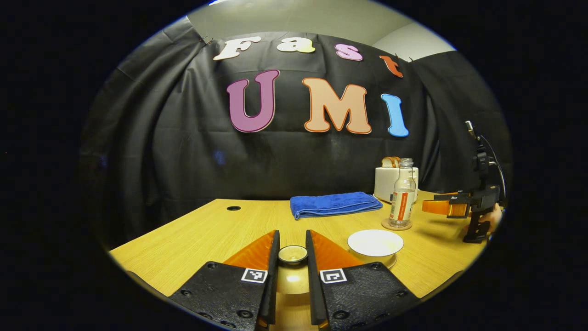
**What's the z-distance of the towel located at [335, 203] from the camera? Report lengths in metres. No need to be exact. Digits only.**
0.50

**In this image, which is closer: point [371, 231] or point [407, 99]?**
point [371, 231]

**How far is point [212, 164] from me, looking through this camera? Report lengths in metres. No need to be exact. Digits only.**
0.60

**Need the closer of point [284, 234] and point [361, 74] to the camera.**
point [284, 234]

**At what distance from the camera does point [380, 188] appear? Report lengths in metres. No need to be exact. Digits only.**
0.57

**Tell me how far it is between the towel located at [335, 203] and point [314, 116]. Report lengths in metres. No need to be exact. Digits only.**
0.42

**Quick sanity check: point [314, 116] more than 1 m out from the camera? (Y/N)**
N

